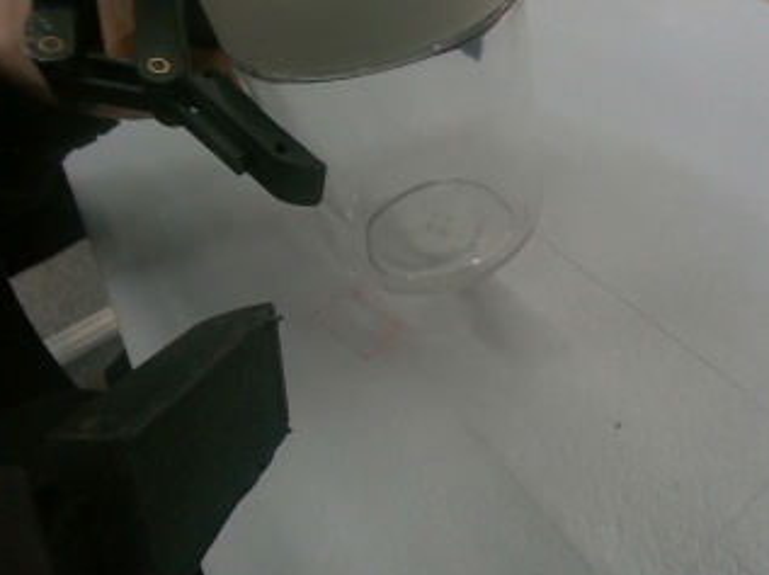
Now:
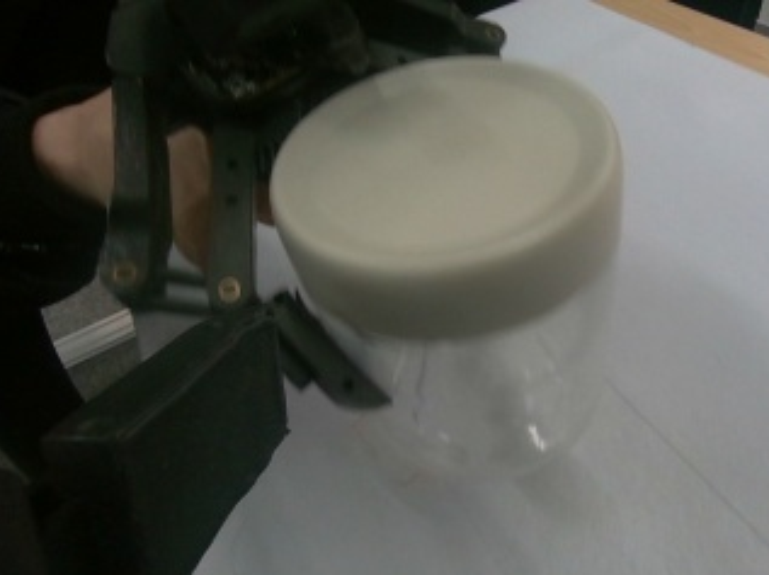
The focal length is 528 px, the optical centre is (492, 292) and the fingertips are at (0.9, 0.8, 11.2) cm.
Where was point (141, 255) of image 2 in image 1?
[67, 31]
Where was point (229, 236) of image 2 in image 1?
[154, 15]
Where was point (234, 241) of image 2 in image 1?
[160, 20]
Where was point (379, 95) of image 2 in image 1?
out of view
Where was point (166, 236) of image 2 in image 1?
[91, 21]
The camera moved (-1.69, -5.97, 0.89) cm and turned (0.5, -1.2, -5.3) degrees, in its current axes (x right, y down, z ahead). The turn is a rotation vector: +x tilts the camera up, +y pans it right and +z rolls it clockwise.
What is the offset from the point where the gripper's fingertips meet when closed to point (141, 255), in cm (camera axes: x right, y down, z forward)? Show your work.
Match in image 1: (67, 31)
Lens distortion: small
Without the rotation = (67, 31) rotated by (-0.5, 1.2, 5.3) degrees = (112, 4)
Shift in y = 4 - 255 = -251 px
Pixels from centre = 4 - 292 = -288 px
Depth = (focal length * move down - pixels from centre * move ahead) / shift = (528 * (-5.97) - (-288) * 0.89) / (-251) = (-3152.16 - (-256.32)) / (-251) = -2895.84 / (-251) = 11.5 cm
Right of the camera = (x - centre x) * depth / focal length = (141 - 492) * 11.5 / 528 = -7.6 cm
Down from the camera = (y - centre y) * depth / focal length = (255 - 292) * 11.5 / 528 = -0.8 cm
Offset = (right, down, depth) - fingertips = (-7.6, -0.8, 11.5) - (0.9, 0.8, 11.2) = (-8.5, -1.6, 0.3) cm
Between the fingers? no
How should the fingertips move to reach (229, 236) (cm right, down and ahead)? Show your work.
Match in image 1: (154, 15)
Lens distortion: small
Without the rotation = (154, 15) rotated by (-0.5, 1.2, 5.3) degrees = (197, -5)
Shift in y = -5 - 236 = -241 px
Pixels from centre = -5 - 292 = -297 px
Depth = (focal length * move down - pixels from centre * move ahead) / shift = (528 * (-5.97) - (-297) * 0.89) / (-241) = (-3152.16 - (-264.33)) / (-241) = -2887.83 / (-241) = 12.0 cm
Right of the camera = (x - centre x) * depth / focal length = (229 - 492) * 12.0 / 528 = -6.0 cm
Down from the camera = (y - centre y) * depth / focal length = (236 - 292) * 12.0 / 528 = -1.3 cm
Offset = (right, down, depth) - fingertips = (-6.0, -1.3, 12.0) - (0.9, 0.8, 11.2) = (-6.9, -2.1, 0.8) cm
Between the fingers? no
